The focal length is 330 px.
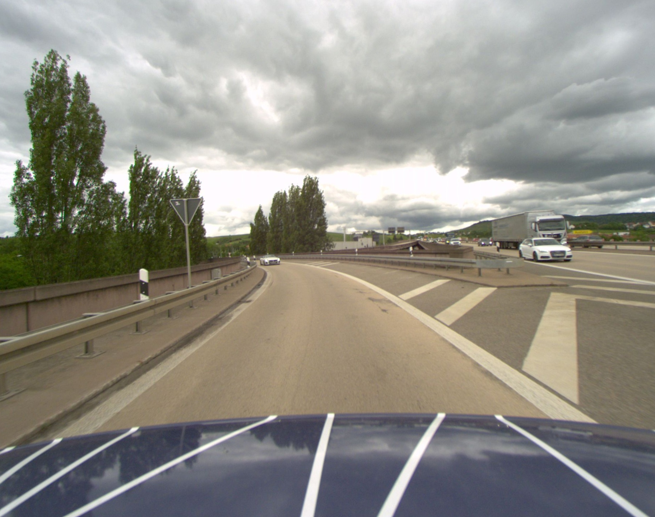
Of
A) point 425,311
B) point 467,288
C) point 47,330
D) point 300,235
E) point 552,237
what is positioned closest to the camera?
point 47,330

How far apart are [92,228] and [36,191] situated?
397cm

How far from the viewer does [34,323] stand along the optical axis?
514 cm

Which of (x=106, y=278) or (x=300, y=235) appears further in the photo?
(x=300, y=235)

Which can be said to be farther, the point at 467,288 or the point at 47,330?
the point at 467,288

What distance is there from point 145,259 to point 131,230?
350 centimetres

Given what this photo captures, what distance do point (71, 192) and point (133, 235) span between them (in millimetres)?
11427

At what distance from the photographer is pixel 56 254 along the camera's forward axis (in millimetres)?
20936

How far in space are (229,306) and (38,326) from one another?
510 cm

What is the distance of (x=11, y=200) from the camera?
2037cm

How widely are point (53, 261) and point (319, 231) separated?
48960mm

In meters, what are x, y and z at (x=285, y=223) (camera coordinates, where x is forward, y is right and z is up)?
(76.14, -9.69, 8.18)

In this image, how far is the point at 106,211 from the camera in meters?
22.1

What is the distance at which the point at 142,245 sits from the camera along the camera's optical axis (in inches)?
1303

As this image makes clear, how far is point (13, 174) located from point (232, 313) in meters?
20.9

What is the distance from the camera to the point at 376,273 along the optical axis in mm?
20846

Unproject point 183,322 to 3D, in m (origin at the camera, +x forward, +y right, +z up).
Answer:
(7.89, -3.42, -1.51)

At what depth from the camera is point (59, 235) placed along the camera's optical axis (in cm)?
2082

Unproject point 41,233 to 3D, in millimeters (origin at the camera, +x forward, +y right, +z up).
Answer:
(20492, -17664, 1581)

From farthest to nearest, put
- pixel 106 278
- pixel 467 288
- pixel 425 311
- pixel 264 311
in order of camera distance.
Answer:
pixel 106 278, pixel 467 288, pixel 264 311, pixel 425 311

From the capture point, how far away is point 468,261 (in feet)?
50.0

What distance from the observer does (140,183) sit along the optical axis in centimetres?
3234

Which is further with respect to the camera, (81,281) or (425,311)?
(81,281)
